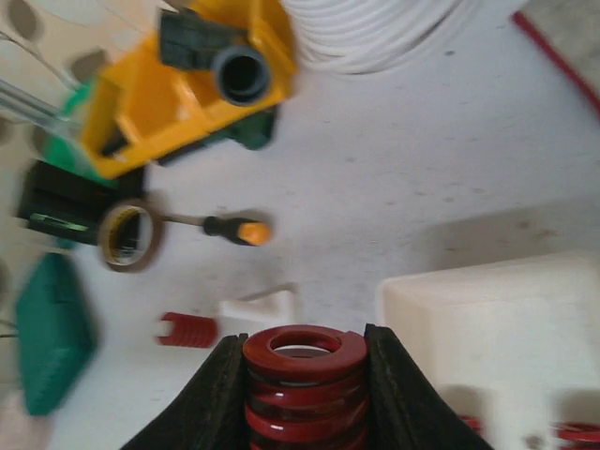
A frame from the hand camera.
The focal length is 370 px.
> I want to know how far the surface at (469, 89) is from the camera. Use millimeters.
The camera is 299 mm from the surface at (469, 89).
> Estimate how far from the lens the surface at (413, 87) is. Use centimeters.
The surface at (413, 87) sits about 33.1 cm away.
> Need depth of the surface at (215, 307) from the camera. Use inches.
Its depth is about 15.2 in.
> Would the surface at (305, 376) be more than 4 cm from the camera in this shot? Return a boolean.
true
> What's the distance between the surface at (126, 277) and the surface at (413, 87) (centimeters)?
Close to 43.0 cm.
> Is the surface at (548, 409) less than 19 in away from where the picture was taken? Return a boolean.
true
